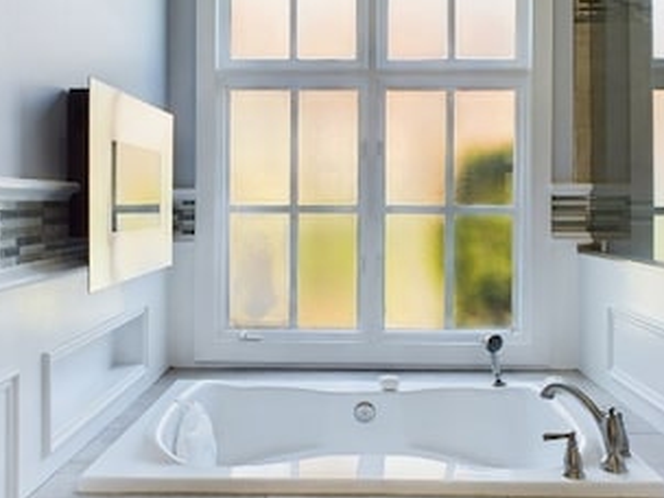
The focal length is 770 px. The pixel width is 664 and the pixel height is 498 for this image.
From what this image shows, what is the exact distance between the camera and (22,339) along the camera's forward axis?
5.72 feet

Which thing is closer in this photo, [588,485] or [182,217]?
[588,485]

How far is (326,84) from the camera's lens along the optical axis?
309 cm

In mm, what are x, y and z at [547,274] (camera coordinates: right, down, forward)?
(859, 94, 3071)

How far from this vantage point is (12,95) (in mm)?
1668

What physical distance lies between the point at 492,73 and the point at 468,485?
1.79 meters

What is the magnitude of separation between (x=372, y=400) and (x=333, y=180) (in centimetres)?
91

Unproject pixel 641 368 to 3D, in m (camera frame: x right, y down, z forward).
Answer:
(1.00, 0.38, 2.50)

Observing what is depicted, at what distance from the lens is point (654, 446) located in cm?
221

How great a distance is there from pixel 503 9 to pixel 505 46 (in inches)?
6.1

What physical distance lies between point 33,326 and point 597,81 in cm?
227

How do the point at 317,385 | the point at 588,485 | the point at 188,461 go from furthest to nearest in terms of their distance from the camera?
1. the point at 317,385
2. the point at 188,461
3. the point at 588,485

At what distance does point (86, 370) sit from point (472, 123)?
1.74m

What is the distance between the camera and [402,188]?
3128 millimetres

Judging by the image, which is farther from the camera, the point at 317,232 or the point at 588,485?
the point at 317,232

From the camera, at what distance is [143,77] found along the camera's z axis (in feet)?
8.89

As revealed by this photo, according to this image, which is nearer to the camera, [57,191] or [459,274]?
[57,191]

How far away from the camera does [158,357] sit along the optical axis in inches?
118

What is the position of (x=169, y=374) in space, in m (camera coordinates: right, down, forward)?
(-0.64, 0.48, 3.05)

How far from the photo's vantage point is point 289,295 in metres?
3.18

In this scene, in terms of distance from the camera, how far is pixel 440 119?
10.2 feet

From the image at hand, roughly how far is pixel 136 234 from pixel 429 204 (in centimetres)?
135

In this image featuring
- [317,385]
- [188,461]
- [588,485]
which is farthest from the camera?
[317,385]
